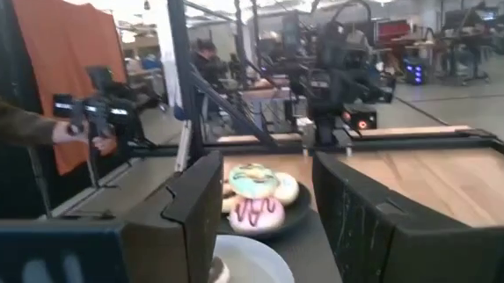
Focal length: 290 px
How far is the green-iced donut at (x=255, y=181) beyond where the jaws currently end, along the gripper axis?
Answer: 12.1 in
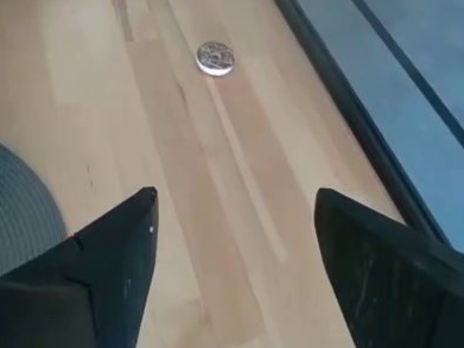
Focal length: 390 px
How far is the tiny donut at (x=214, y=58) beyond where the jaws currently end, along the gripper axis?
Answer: 15.9 in
